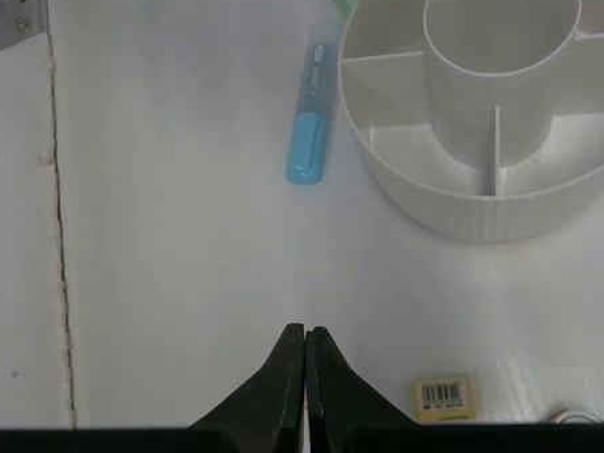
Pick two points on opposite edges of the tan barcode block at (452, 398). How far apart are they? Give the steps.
Physical span ≈ 3.0 cm
Edges: (416, 402), (472, 396)
Apparent span = sqrt((472 - 416)^2 + (402 - 396)^2) = 56 px
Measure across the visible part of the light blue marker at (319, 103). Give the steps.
Physical span ≈ 2.3 cm
Edges: (298, 100), (333, 106)
Apparent span = sqrt((333 - 298)^2 + (106 - 100)^2) = 36 px
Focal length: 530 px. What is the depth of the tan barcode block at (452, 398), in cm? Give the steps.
Distance = focal length * physical span / apparent span = 530 * 3.0 / 56 = 28.4 cm
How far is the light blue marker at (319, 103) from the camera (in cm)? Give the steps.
Distance = focal length * physical span / apparent span = 530 * 2.3 / 36 = 33.9 cm
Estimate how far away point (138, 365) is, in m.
0.35
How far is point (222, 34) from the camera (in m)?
0.40
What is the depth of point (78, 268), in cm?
38.4
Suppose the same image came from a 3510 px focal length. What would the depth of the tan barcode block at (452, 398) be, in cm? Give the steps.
Distance = focal length * physical span / apparent span = 3510 * 3.0 / 56 = 188.0 cm
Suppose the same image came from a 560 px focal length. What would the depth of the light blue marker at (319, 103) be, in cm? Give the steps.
Distance = focal length * physical span / apparent span = 560 * 2.3 / 36 = 35.8 cm
